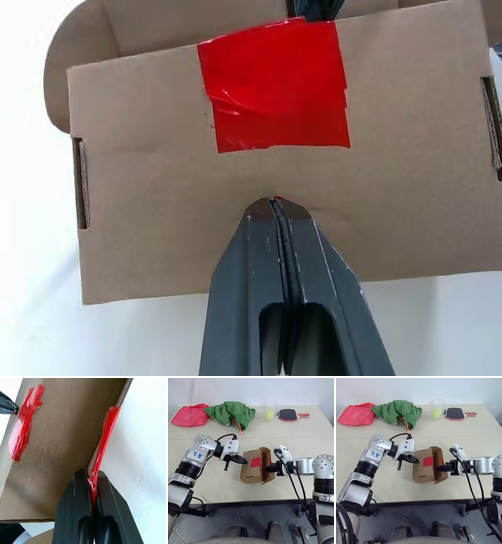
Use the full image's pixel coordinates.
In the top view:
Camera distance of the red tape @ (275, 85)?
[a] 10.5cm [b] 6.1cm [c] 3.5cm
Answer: a
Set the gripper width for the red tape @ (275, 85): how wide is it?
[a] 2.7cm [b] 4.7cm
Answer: b
